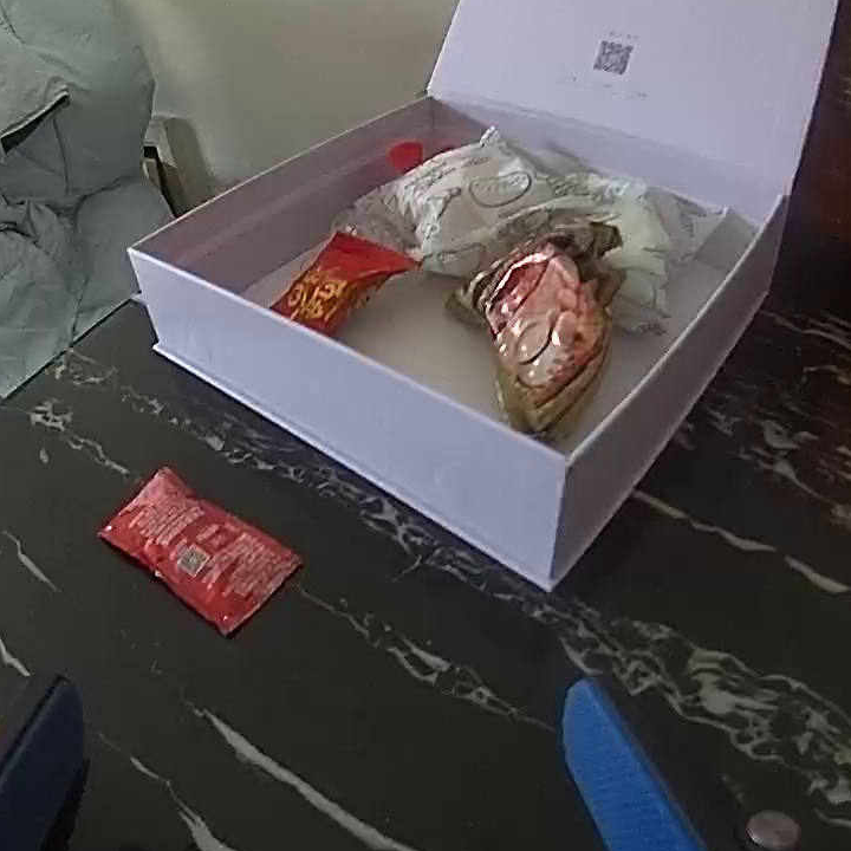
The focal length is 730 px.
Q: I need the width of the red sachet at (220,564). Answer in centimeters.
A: 3
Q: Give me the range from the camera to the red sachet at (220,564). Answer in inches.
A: 10
